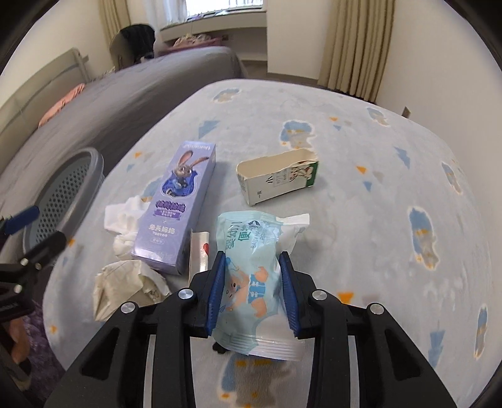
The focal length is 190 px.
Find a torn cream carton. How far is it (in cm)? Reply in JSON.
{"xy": [265, 177], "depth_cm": 18.2}
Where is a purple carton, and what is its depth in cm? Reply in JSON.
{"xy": [173, 211], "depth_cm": 16.4}
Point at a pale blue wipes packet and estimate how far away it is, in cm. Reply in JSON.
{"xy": [251, 324], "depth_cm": 8.9}
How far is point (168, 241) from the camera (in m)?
0.148
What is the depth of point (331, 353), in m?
0.044
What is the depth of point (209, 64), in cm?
66.8
